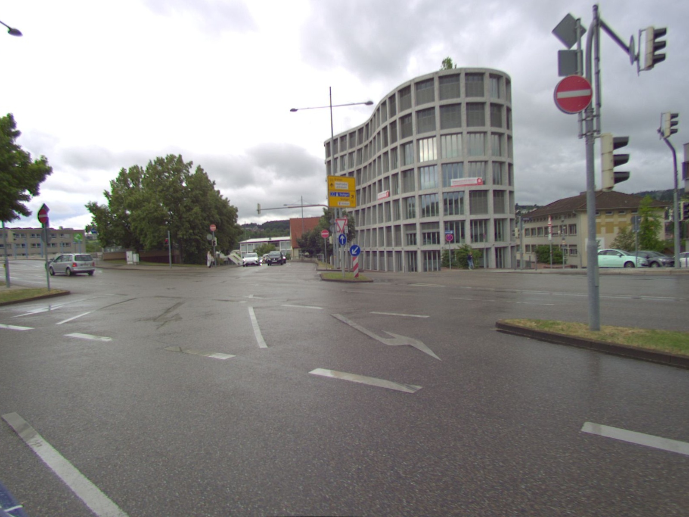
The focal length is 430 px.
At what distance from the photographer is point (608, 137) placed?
701 centimetres

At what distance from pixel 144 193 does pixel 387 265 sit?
36.3 meters

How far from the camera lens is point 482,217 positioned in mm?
55711

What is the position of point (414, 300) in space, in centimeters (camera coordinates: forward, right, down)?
(1317, 211, 124)

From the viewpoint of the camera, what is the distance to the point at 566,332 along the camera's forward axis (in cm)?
719

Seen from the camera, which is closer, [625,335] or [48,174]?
[625,335]

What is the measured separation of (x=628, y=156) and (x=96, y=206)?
166 ft

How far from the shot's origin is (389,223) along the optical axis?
63.9 metres

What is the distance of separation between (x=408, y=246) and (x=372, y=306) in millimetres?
49985

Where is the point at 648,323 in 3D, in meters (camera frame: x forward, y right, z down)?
(8.56, 5.78, 1.21)

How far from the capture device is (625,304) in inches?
446

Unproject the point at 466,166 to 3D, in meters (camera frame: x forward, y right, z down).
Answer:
(55.37, 15.35, -11.36)

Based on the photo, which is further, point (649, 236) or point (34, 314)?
point (649, 236)

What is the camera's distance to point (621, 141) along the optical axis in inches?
275

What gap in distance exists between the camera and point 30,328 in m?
9.22

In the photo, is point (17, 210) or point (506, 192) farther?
point (506, 192)

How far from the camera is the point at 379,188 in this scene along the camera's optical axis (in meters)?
68.3

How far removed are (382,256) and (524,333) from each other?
60406 millimetres

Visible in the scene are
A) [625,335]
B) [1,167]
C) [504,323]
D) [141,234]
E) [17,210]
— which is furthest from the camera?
[141,234]

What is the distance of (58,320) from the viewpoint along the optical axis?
10283 mm

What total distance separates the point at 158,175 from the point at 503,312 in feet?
137

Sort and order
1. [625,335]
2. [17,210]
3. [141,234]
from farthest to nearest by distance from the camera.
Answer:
[141,234], [17,210], [625,335]

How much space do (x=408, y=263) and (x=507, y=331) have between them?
175 ft
